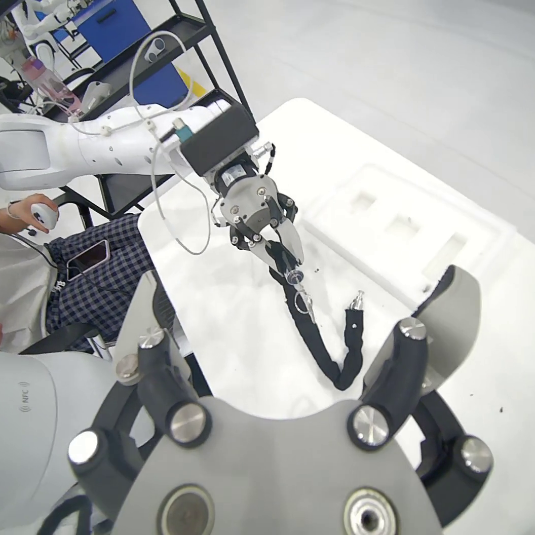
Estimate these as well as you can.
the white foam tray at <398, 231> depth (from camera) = 17 inches.
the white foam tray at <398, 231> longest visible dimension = 13 inches.
